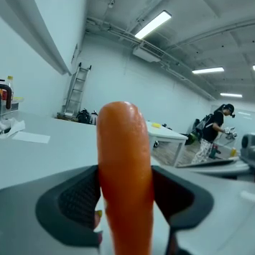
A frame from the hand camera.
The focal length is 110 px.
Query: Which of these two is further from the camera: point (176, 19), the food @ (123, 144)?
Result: point (176, 19)
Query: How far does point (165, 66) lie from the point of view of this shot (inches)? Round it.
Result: 139
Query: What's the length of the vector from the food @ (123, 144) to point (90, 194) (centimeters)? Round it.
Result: 5
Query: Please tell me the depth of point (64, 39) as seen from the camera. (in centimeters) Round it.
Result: 107
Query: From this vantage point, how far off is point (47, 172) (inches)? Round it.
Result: 10
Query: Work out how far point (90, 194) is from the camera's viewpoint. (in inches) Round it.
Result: 3
